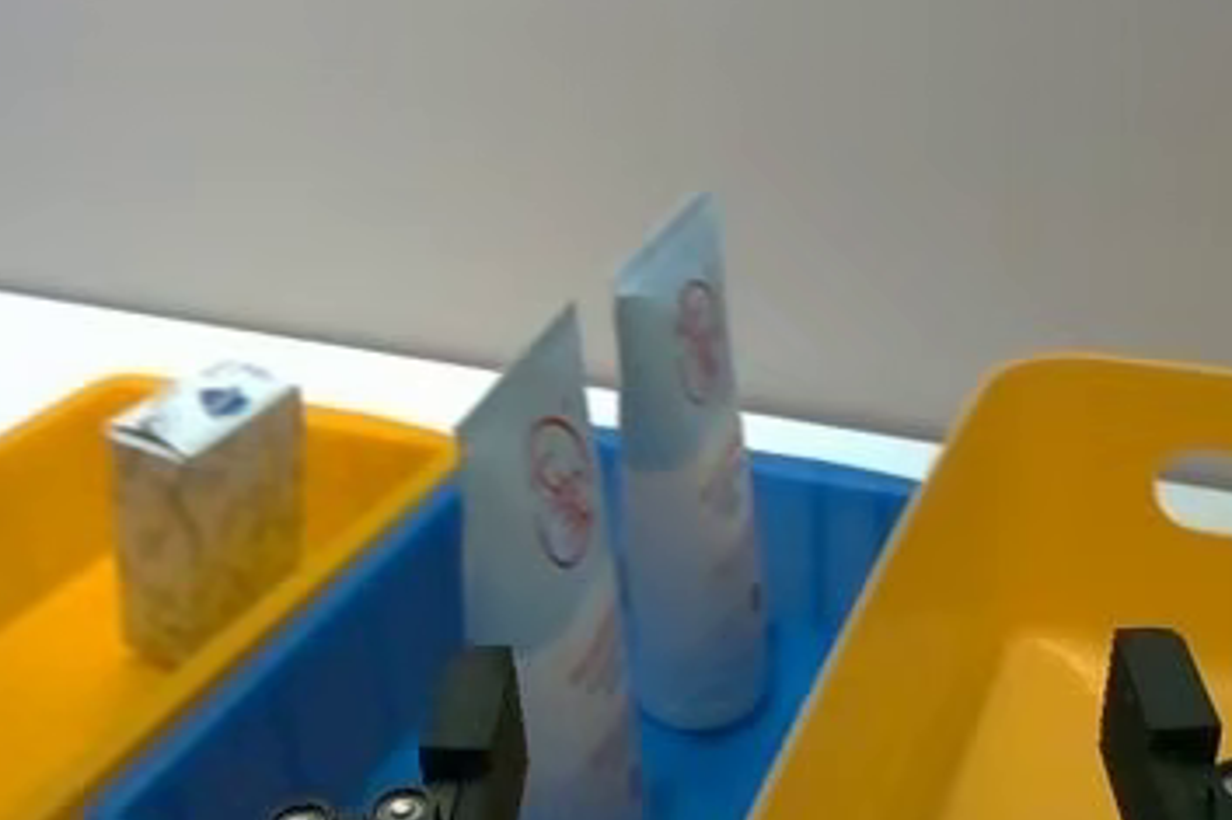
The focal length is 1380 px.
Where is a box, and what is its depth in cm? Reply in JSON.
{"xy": [207, 493], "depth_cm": 44.4}
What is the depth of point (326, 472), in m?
0.513
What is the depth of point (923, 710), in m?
0.410
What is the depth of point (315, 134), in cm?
65.6
